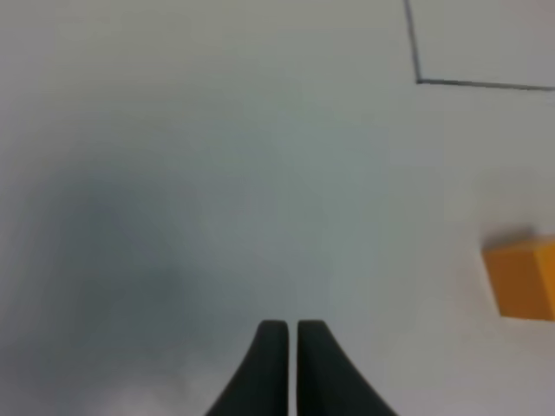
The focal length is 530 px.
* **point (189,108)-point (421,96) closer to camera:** Point (189,108)
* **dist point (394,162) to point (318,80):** 2.3in
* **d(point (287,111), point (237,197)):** 2.0in
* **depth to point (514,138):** 12.1in
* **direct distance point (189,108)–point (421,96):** 5.0in
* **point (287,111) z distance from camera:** 10.3in
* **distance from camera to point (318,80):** 10.6in
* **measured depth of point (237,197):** 9.8in
